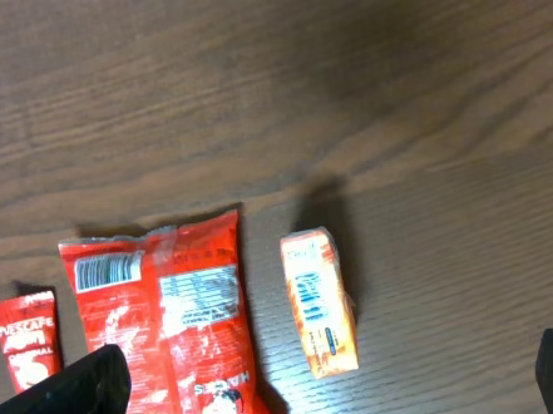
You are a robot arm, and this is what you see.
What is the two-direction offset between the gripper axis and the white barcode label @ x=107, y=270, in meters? left by 0.126, then down by 0.051
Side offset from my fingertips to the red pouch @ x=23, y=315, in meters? left by 0.193
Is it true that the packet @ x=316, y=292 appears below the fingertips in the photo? no
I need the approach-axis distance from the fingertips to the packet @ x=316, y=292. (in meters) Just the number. 0.103
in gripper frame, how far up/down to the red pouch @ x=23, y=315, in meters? down by 0.089
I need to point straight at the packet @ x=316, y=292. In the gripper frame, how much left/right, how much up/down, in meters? left by 0.004, then down by 0.047
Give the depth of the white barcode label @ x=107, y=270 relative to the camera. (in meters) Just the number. 0.235
